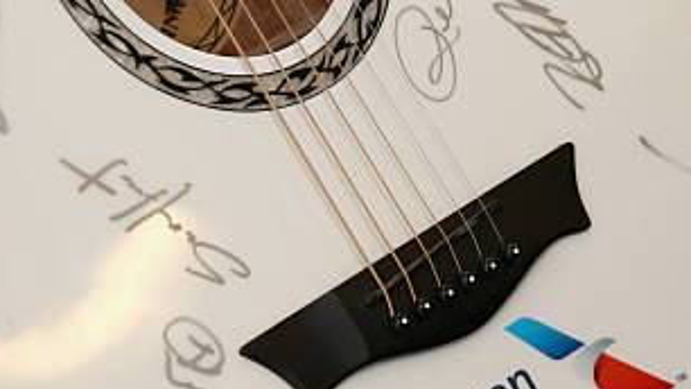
the black glossy guitar bridge @ <430, 281> depth (from camera): 0.957 m.
